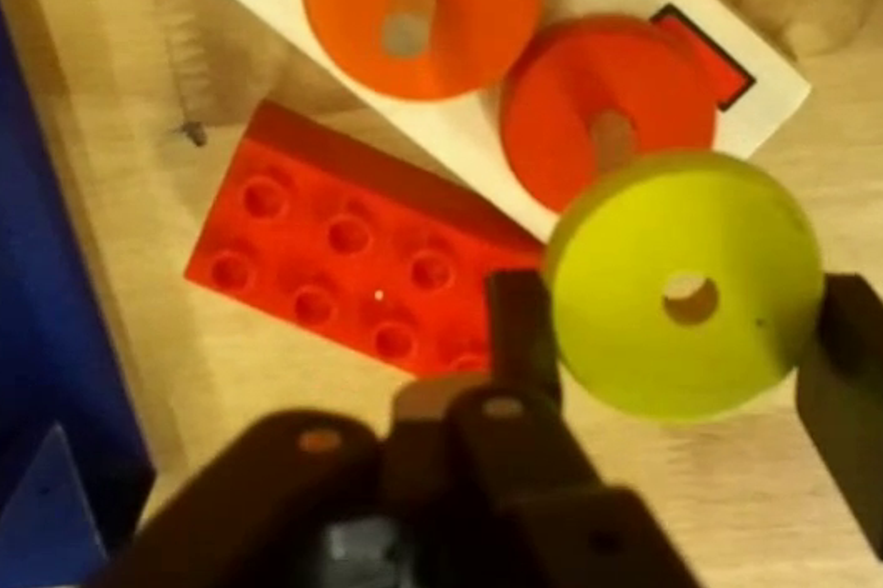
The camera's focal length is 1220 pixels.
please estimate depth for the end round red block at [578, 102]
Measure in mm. I'd say 205 mm.
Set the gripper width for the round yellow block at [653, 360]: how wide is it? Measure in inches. 1.4 in
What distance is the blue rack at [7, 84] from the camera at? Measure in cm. It's 22.1 cm away.
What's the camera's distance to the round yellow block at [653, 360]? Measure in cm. The depth is 15.8 cm.
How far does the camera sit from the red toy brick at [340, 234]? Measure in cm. It's about 22.2 cm away.
